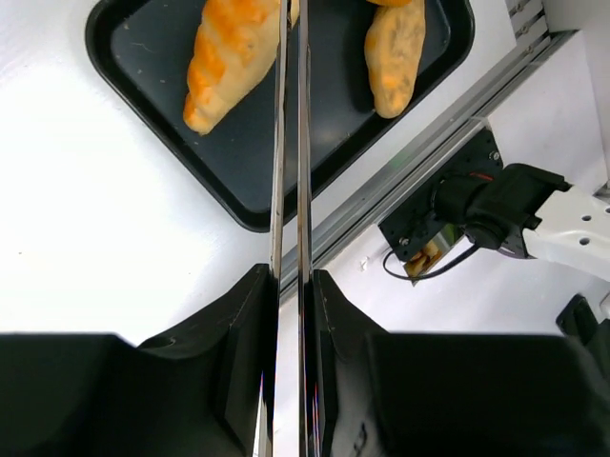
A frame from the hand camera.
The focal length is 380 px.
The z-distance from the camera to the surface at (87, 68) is 297 millimeters.
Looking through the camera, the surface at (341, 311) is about 96 millimeters away.
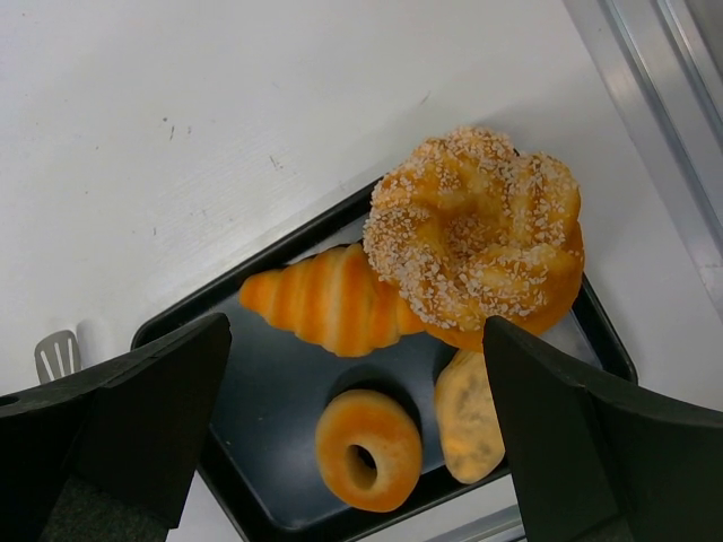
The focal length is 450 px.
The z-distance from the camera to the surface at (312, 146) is 333 millimeters.
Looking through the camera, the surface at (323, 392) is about 362 millimeters away.
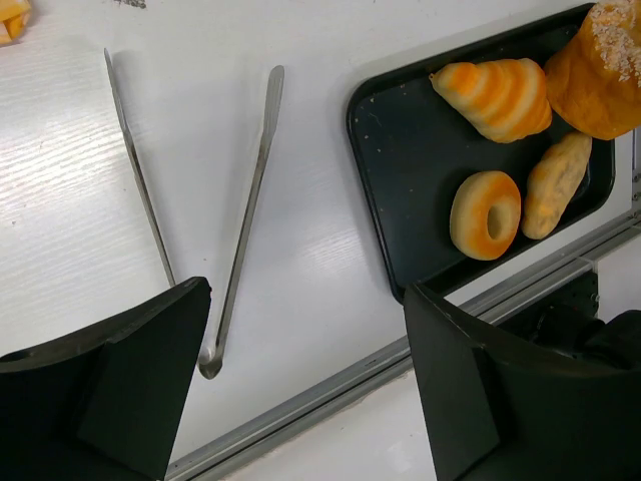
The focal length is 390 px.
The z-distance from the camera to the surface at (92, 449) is 77 millimeters.
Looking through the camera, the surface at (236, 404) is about 393 millimeters away.
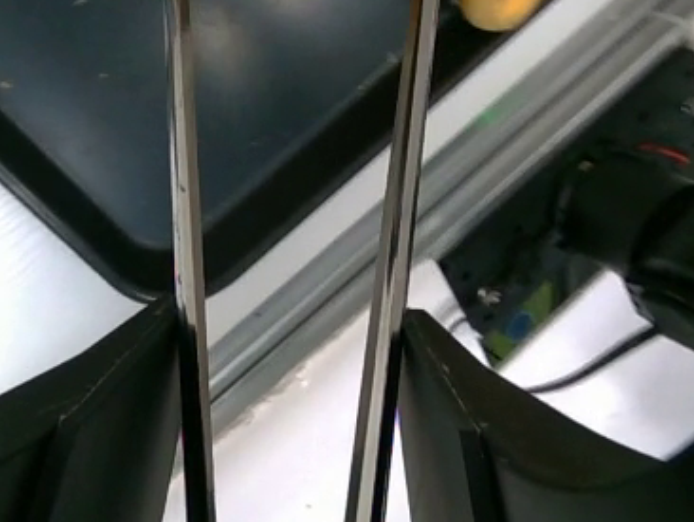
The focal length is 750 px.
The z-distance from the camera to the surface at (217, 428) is 377 millimeters.
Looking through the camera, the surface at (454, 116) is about 370 millimeters away.
